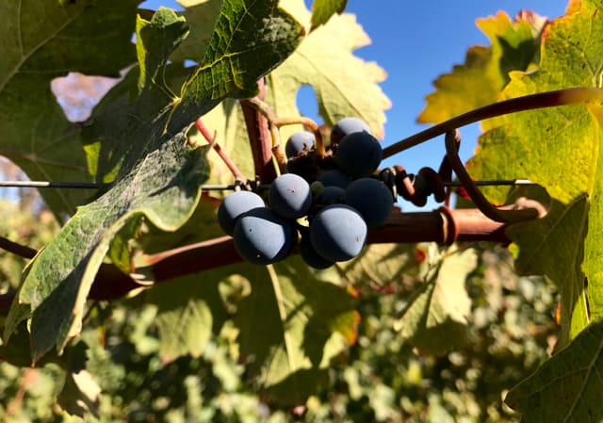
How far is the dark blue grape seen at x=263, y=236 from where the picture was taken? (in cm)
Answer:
Roughly 13.7 cm from the viewpoint.
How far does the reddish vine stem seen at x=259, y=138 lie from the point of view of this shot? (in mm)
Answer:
The camera is 163 mm from the reddish vine stem seen at x=259, y=138.
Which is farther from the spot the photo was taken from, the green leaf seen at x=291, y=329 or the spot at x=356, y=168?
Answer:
My answer is the green leaf seen at x=291, y=329.
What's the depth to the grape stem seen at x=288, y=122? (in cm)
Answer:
Its depth is about 14.8 cm.
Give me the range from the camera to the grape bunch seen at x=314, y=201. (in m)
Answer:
Depth: 0.148 m.
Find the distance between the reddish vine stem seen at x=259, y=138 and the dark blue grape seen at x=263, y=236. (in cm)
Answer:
Close to 3.5 cm.
